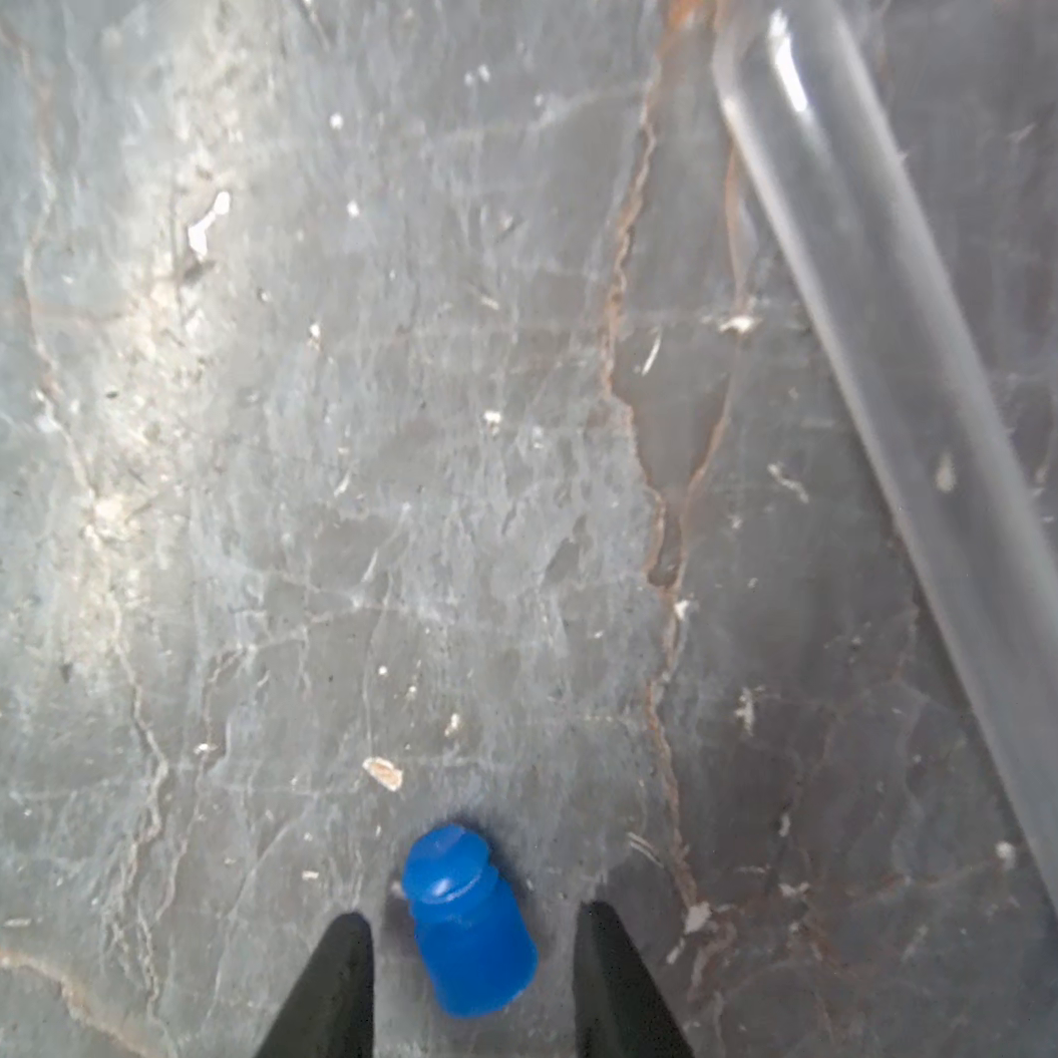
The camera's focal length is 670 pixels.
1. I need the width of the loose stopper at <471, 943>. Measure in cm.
About 1.6 centimetres across.
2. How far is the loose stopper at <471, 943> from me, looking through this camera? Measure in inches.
The depth is 4.0 inches.
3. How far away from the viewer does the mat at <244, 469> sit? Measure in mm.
That's 94 millimetres.
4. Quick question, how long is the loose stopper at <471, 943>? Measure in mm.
close to 28 millimetres
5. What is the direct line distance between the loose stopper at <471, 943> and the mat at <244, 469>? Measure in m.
It comes to 0.073 metres.
